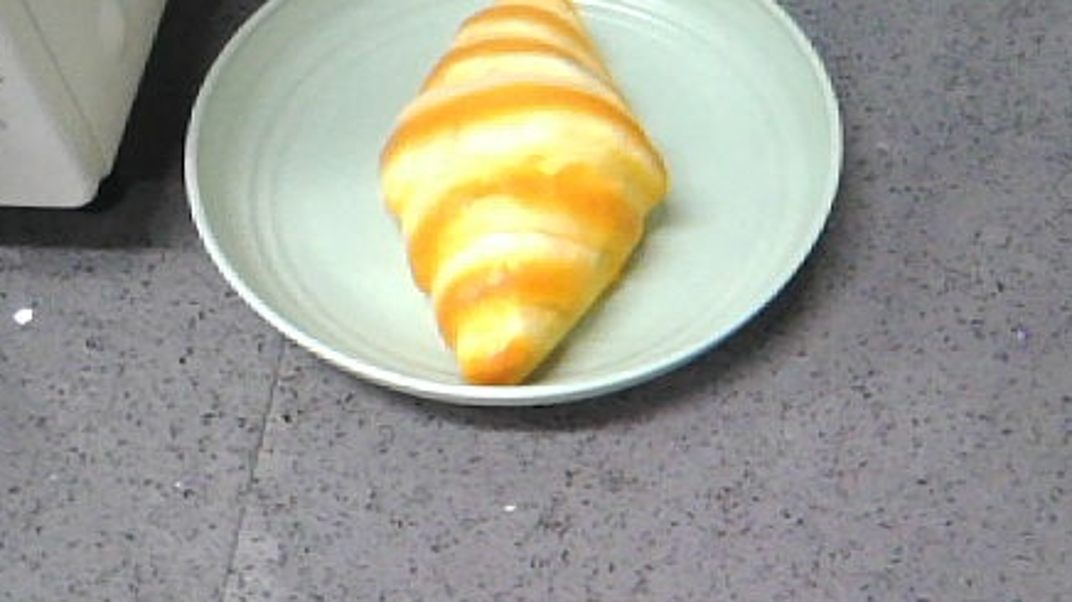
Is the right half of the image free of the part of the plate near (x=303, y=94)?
yes

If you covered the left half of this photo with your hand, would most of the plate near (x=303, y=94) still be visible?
no

